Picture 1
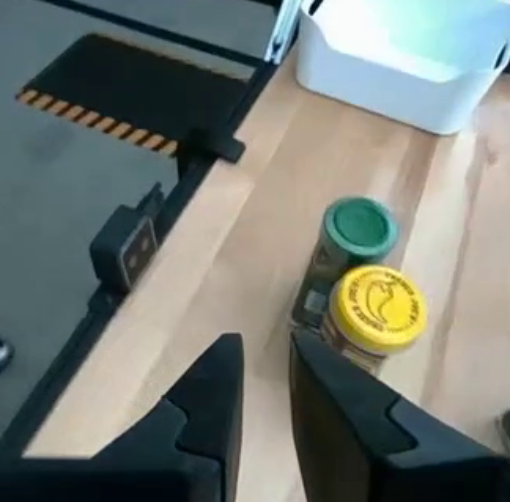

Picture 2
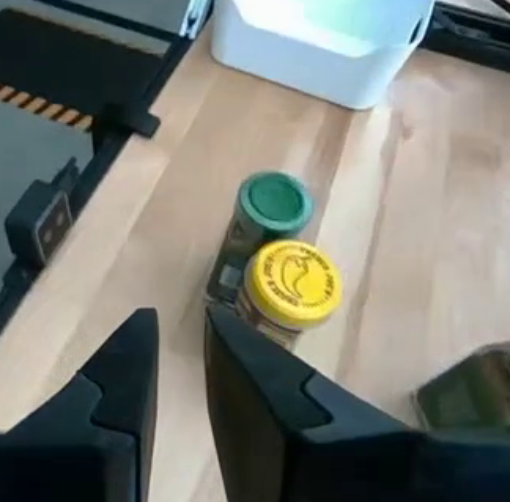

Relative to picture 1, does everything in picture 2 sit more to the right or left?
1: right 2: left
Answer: 2
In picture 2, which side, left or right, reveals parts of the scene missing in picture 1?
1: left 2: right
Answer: 2
